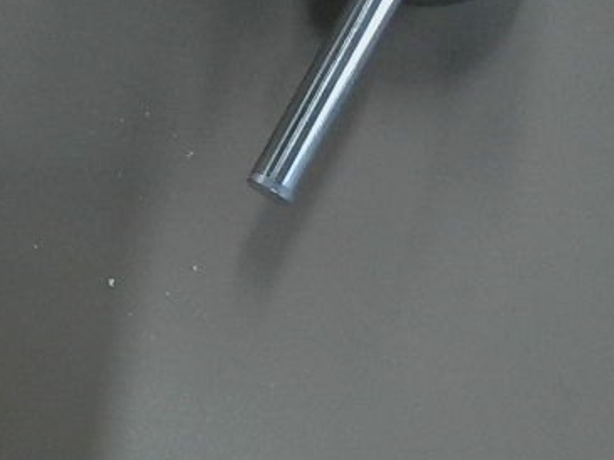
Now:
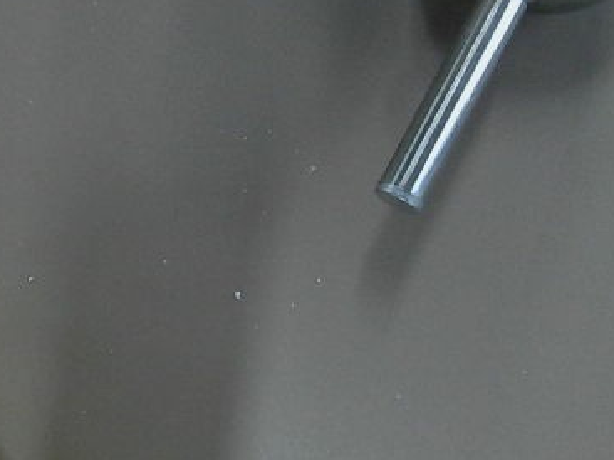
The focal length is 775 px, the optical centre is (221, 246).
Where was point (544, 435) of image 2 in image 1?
[411, 423]
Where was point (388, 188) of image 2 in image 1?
[260, 179]
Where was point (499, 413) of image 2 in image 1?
[368, 402]
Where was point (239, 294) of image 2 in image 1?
[112, 281]
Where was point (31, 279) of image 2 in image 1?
out of view
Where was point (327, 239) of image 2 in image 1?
[204, 226]
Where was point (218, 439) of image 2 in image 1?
[89, 429]
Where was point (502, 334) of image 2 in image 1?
[373, 324]
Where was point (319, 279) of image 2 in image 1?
[195, 267]
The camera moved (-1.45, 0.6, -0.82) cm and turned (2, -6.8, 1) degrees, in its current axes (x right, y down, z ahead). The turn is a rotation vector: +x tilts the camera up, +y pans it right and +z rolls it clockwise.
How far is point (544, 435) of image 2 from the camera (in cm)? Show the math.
Match in image 1: (411, 423)
Lens distortion: small
With the camera's turn undone = (411, 423) rotated by (-2, 6.8, -1) degrees = (518, 455)
Shift in x = 518 − 544 = -26 px
Pixels from centre = 518 − 221 = 297 px
Depth = (focal length × move right − pixels from centre × move ahead) ÷ shift = (775 × (-1.45) − 297 × (-0.82)) ÷ (-26) = (-1123.75 − (-243.54)) ÷ (-26) = -880.21 ÷ (-26) = 33.9 cm
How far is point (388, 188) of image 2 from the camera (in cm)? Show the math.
Match in image 1: (260, 179)
Lens distortion: small
With the camera's turn undone = (260, 179) rotated by (-2, 6.8, -1) degrees = (352, 204)
Shift in x = 352 − 388 = -36 px
Pixels from centre = 352 − 221 = 131 px
Depth = (focal length × move right − pixels from centre × move ahead) ÷ shift = (775 × (-1.45) − 131 × (-0.82)) ÷ (-36) = (-1123.75 − (-107.42)) ÷ (-36) = -1016.33 ÷ (-36) = 28.2 cm
